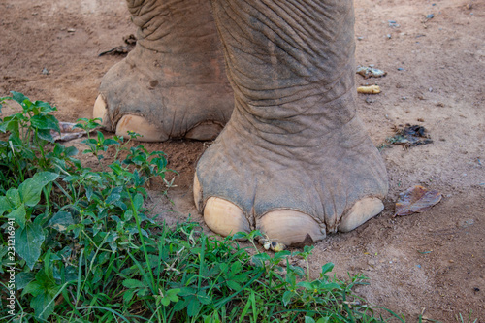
Operator: Which of these is closer to the viewer: the dry brown leaf @ [416, 201] or the broad green leaf @ [29, 242]?
Robot: The broad green leaf.
Operator: Give me the direct distance from the broad green leaf @ [29, 242] to the dry brown leaf @ [416, 201].
Robot: Roughly 0.77 m.
Operator: Calculate the distance from the spot at [329, 59] to the spot at [310, 36].
Robot: Roughly 0.07 m.
Operator: From where this photo was taken, how far away is the spot at [133, 89]?
Robot: Roughly 1.76 m.
Operator: I'm wondering how far the spot at [275, 83] is from the spot at [133, 89].
Robot: Roughly 0.50 m.
Operator: depth of the spot at [275, 83]
Robot: Roughly 1.39 m.
